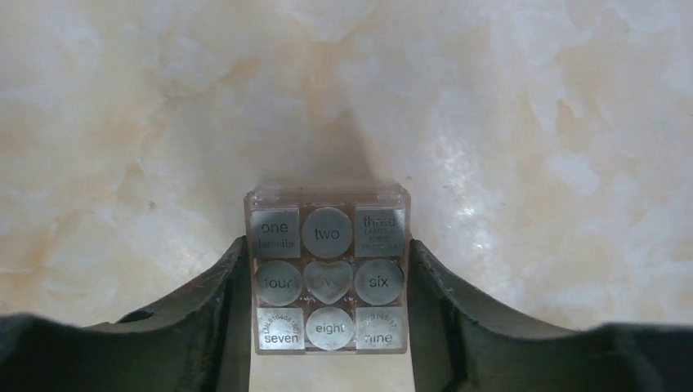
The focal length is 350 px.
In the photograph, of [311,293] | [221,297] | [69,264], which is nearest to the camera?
[221,297]

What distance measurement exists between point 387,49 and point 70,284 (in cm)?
17.2

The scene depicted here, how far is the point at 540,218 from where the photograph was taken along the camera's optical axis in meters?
0.150

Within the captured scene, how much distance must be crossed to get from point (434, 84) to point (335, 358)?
0.128 meters

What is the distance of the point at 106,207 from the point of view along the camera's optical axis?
15.0 cm

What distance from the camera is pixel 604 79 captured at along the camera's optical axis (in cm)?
13.9

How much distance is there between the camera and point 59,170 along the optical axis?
147 mm

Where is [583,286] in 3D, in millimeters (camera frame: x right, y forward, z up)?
(106, 156, -39)

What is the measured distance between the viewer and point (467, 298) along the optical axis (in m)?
0.086

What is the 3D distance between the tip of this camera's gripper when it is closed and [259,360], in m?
0.068

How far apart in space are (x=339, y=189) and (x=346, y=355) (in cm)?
7.8

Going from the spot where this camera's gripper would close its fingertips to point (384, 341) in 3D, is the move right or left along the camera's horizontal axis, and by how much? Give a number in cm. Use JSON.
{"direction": "right", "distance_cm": 1.8}

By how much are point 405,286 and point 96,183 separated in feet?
0.443

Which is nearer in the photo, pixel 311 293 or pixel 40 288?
pixel 311 293

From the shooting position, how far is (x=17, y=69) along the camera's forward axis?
0.458 feet

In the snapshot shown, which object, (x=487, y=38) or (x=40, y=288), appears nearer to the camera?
(x=487, y=38)

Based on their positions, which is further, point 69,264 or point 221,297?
point 69,264

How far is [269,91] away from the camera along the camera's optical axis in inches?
5.55

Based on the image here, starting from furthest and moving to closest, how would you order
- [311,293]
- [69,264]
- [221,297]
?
1. [69,264]
2. [311,293]
3. [221,297]

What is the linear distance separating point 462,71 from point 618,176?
80 mm

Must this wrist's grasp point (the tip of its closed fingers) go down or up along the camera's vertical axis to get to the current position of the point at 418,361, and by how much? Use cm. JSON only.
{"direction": "down", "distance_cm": 3.2}

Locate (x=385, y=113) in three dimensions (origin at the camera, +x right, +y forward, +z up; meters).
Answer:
(0.015, 0.142, 0.034)

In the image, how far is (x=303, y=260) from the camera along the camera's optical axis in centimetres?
13.0

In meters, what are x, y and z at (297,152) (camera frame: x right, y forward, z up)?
(-0.020, 0.145, 0.019)

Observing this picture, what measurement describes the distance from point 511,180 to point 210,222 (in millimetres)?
129

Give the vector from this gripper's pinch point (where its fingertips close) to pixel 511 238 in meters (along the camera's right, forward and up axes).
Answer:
(0.075, 0.003, 0.003)

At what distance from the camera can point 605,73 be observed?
5.47 inches
